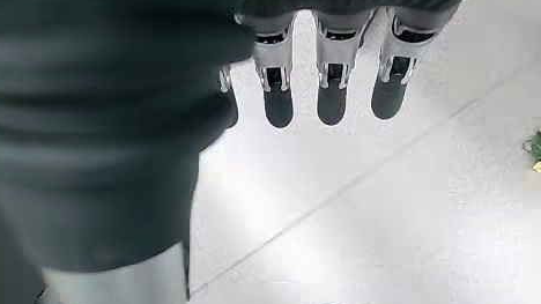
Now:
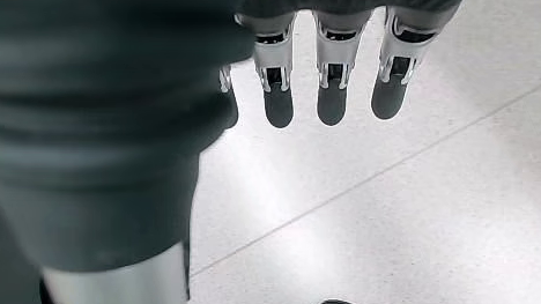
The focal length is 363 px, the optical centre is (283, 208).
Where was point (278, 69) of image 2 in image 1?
on the gripper
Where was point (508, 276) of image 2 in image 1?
[492, 267]
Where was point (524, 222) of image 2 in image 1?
[501, 213]
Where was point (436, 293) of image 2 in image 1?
[424, 291]
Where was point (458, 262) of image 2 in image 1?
[442, 259]
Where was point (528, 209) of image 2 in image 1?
[503, 200]
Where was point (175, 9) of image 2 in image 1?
on the gripper
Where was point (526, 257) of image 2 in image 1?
[507, 246]
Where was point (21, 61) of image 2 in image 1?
on the gripper
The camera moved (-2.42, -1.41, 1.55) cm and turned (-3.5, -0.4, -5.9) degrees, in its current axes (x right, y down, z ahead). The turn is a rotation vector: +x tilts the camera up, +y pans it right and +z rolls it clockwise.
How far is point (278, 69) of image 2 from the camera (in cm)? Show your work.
Match in image 1: it moves with the camera, so can't triangulate
Depth ≈ 15.8 cm
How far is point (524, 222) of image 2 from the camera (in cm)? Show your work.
Match in image 1: (501, 213)
Lens distortion: small
Without the rotation = (501, 213) rotated by (3.5, 0.4, 5.9) degrees = (504, 213)
Parallax in x = 504 − 524 = -20 px
Pixels from centre = 504 − 283 = 221 px
Depth = (focal length × move right − pixels from centre × move ahead) / parallax = (363 × (-2.42) − 221 × 1.55) / (-20) = (-878.46 − 342.55) / (-20) = -1221.01 / (-20) = 61.1 cm
